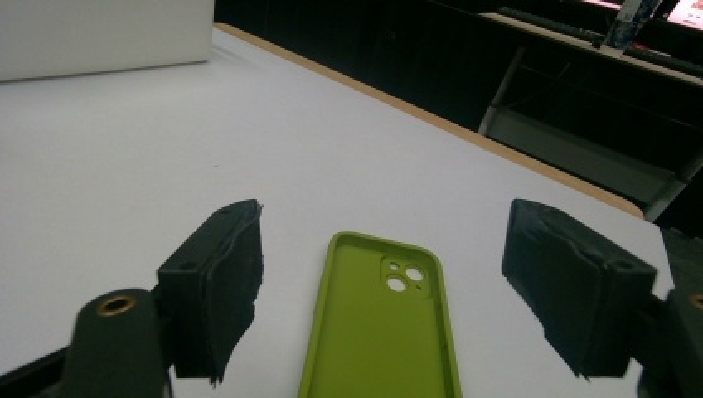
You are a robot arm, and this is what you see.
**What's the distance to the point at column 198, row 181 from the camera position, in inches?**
10.7 in

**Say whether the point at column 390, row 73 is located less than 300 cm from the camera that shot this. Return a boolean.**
true

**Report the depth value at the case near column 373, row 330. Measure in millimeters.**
198 mm

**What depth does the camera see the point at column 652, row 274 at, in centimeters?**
6.3 cm

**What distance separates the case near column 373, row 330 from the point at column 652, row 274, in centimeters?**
15.2 cm

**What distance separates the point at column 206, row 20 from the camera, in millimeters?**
440 mm

